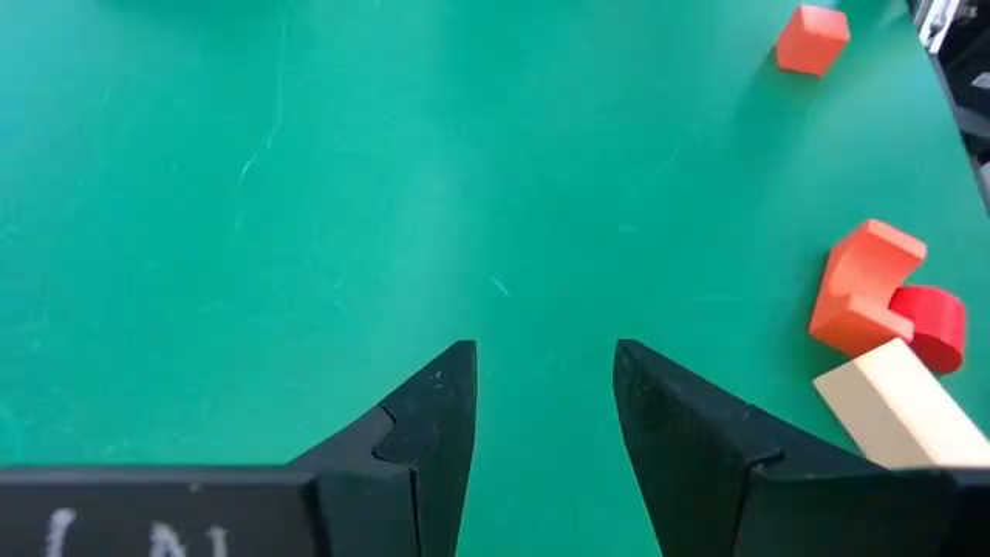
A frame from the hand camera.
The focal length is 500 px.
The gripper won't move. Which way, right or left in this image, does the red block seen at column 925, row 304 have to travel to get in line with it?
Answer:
Left.
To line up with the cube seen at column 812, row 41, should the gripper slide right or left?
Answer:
Right.
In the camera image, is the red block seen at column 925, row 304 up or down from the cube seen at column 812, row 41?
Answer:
Down.
